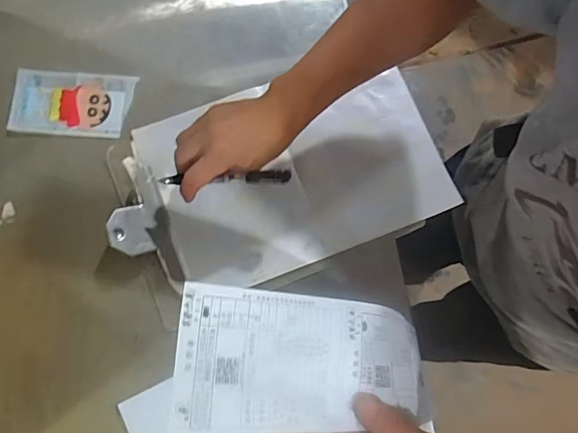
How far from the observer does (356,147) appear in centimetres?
53.7

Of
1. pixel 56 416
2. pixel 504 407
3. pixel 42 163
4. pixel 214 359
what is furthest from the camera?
pixel 504 407

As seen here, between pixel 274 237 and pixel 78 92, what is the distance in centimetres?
29.4

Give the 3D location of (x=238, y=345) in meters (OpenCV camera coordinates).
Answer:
(-0.034, 0.087, 0.304)

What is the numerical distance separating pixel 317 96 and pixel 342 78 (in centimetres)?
2.9

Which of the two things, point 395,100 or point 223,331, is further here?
point 395,100

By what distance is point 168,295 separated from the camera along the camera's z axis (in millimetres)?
493

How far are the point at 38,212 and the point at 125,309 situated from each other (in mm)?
153

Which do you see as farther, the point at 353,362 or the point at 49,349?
the point at 49,349

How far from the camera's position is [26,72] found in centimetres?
54.3

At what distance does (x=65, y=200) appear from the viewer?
20.45 inches

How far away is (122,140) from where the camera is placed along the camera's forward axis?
0.531 m

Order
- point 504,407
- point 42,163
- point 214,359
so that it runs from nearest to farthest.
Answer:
point 214,359, point 42,163, point 504,407

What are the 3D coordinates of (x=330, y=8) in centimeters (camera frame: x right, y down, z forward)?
(5.8, -29.4, 63.7)

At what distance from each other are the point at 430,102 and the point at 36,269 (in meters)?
1.199

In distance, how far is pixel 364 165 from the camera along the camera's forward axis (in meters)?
0.533

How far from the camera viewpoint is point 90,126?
53.8cm

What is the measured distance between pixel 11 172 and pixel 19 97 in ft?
0.297

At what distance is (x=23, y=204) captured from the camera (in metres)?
0.522

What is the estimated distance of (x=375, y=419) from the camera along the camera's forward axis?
1.063ft

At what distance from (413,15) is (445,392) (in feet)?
3.778

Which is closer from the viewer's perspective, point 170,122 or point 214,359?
point 214,359

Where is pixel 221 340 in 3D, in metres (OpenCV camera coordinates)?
(-0.044, 0.082, 0.299)
